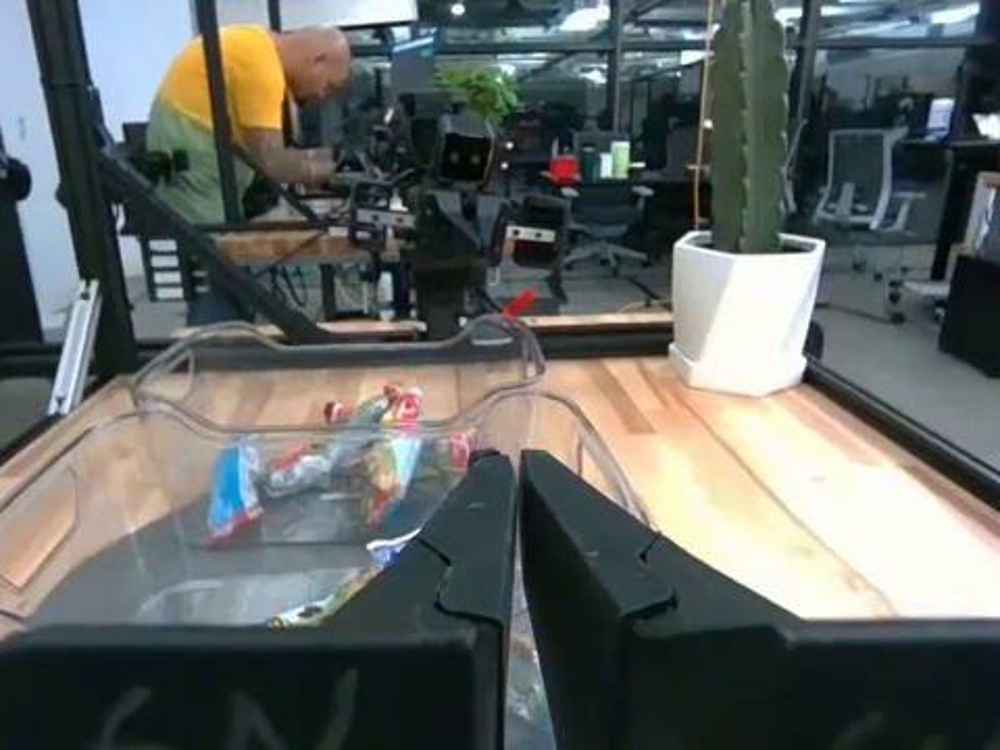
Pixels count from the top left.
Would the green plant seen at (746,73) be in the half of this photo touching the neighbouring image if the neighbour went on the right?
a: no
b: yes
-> b
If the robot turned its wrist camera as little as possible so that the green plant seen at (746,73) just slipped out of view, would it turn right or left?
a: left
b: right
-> a
